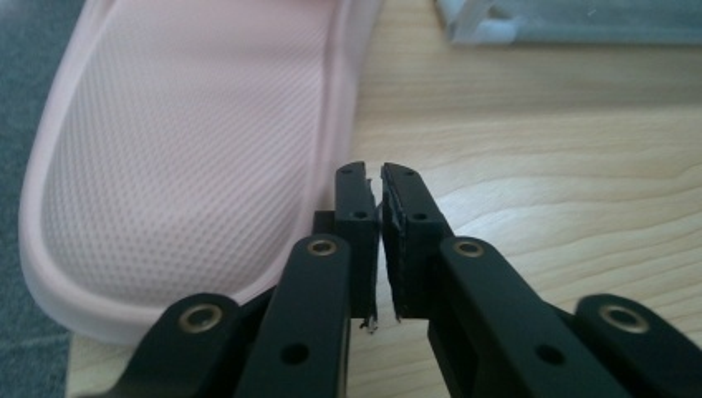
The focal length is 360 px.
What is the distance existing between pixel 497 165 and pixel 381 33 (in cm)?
8.3

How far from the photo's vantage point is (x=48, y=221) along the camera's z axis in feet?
0.314

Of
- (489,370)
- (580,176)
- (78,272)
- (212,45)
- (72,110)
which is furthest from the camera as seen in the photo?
(580,176)

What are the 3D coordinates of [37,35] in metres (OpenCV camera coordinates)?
(-0.721, -0.375, 0.821)

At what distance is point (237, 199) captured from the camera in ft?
0.344

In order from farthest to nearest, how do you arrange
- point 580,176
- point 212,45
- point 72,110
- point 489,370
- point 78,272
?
point 580,176, point 212,45, point 72,110, point 78,272, point 489,370

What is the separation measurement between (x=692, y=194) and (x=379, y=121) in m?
0.163

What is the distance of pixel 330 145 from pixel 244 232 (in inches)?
1.77

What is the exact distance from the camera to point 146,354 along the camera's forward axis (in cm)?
5.2

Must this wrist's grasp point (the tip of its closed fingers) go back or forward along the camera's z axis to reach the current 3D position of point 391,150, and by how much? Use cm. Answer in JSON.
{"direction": "forward", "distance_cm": 4.2}

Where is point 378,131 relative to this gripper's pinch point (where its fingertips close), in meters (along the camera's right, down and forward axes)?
(0.007, -0.024, 0.044)

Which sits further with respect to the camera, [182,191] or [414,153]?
[414,153]

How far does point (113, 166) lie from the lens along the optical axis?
117 mm

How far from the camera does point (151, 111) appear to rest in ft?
0.422

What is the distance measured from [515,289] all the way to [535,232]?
0.101 metres

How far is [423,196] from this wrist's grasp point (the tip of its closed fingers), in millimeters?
24

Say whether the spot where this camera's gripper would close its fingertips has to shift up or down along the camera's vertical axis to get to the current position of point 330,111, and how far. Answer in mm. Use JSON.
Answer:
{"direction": "up", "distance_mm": 29}

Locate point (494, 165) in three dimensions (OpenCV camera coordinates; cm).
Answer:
(6.3, -1.5, 15.8)

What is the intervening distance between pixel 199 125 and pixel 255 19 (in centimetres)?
6.1

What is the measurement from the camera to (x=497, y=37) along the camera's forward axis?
0.599 feet

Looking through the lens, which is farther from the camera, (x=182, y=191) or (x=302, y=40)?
(x=302, y=40)

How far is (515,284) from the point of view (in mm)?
63

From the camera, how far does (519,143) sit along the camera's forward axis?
0.166 meters

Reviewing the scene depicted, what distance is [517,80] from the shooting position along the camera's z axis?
0.182 m

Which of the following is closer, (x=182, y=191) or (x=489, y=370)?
(x=489, y=370)

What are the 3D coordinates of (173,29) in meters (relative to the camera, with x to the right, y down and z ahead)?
(-0.073, -0.070, 0.146)

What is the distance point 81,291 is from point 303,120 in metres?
0.083
